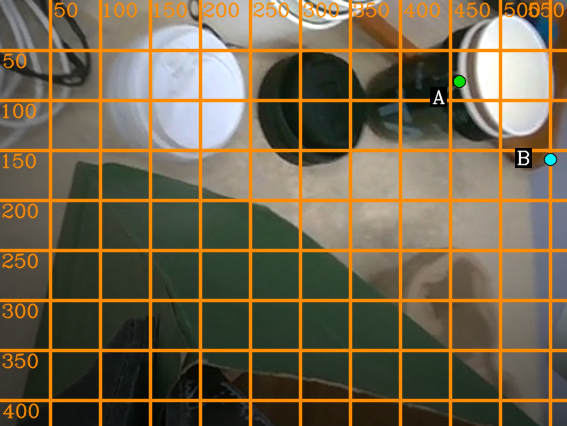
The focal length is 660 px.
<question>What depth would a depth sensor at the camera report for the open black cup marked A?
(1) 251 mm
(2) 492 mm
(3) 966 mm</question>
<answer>2</answer>
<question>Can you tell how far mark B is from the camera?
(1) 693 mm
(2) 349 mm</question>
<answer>1</answer>
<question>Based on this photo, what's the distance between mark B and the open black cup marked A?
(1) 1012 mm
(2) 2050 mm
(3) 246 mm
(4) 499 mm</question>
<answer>3</answer>
